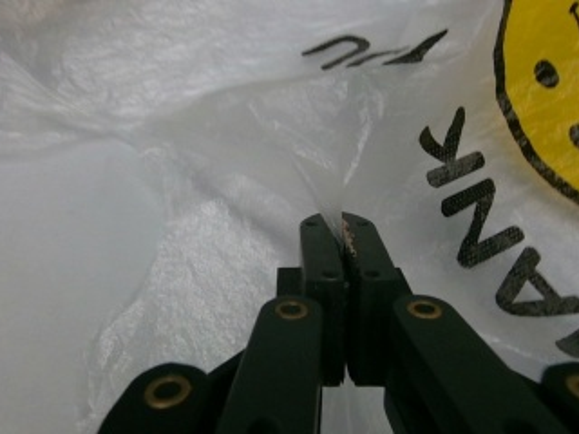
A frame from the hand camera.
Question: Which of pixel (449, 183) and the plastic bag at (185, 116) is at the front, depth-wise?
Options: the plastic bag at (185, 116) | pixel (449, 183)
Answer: pixel (449, 183)

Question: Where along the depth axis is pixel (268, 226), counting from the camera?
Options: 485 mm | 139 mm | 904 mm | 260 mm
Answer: 139 mm

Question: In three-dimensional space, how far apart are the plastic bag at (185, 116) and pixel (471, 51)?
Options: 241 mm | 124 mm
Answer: 124 mm

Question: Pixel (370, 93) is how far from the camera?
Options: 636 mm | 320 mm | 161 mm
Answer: 161 mm

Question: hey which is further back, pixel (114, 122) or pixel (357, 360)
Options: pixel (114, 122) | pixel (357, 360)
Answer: pixel (114, 122)

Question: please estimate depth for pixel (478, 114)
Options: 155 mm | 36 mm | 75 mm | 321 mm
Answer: 155 mm

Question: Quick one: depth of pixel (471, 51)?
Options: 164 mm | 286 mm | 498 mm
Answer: 164 mm

